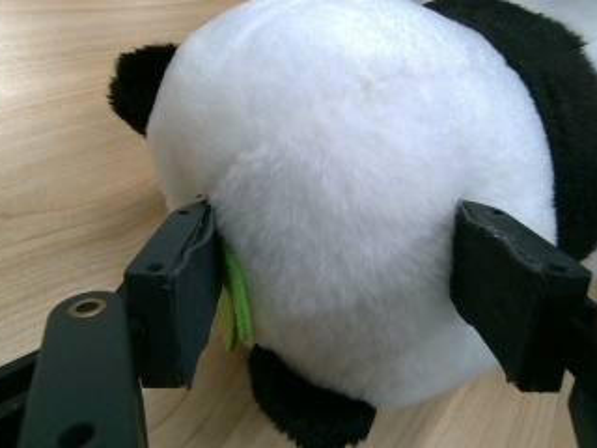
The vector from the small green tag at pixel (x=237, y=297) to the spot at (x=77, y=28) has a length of 201 millimeters.
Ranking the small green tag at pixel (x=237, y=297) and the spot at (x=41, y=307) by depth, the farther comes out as the spot at (x=41, y=307).
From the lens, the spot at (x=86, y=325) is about 66 millimeters away.
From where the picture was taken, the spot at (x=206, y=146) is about 114 millimeters away.
